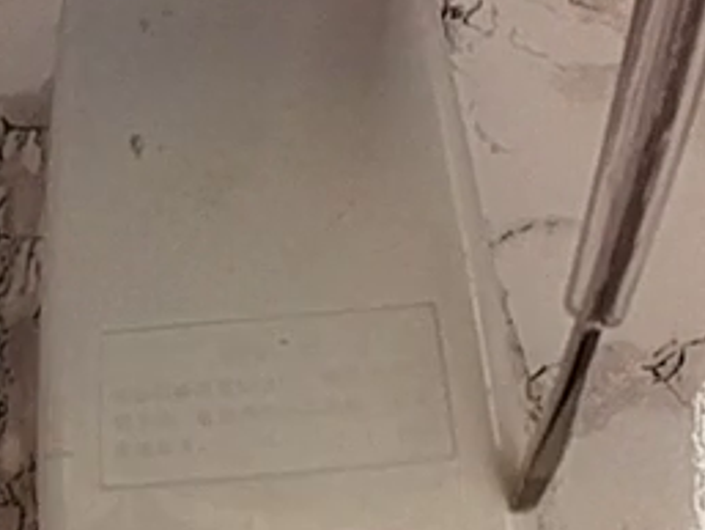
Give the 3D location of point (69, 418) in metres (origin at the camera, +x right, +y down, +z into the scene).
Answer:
(-0.031, 0.017, 0.099)

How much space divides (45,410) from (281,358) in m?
0.028

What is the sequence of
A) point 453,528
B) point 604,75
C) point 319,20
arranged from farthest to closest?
1. point 604,75
2. point 319,20
3. point 453,528

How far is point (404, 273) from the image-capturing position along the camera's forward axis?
0.104 meters

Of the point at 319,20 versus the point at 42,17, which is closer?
the point at 319,20

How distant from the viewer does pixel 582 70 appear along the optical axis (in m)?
0.290

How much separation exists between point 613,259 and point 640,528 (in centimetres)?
14.9

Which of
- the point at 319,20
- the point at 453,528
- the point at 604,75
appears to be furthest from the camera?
the point at 604,75

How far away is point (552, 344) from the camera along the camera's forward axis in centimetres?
23.7

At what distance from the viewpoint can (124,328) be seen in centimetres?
10.3

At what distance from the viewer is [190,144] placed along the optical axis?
111 mm

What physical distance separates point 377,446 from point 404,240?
0.93 inches

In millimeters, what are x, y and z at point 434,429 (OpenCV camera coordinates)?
(9, 17, 98)

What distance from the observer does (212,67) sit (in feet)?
0.374

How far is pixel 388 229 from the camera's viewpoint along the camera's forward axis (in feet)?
0.348

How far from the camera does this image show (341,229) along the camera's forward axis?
0.106 meters

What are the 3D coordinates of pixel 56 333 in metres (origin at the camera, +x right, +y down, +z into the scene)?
(-0.034, 0.008, 0.103)

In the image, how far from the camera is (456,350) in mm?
101

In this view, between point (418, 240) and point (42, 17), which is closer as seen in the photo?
point (418, 240)

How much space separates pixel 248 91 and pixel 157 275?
2.6cm

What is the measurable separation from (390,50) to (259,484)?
0.182 feet
